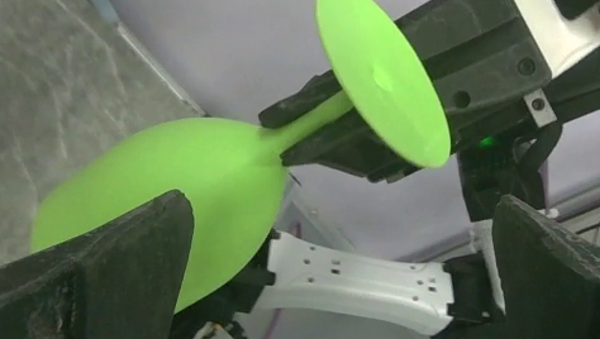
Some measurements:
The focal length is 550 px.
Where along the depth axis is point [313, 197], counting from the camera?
Close to 84.5 centimeters.
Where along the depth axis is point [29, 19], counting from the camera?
Close to 64.7 centimeters.
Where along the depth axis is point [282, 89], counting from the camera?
Close to 75.2 centimeters.
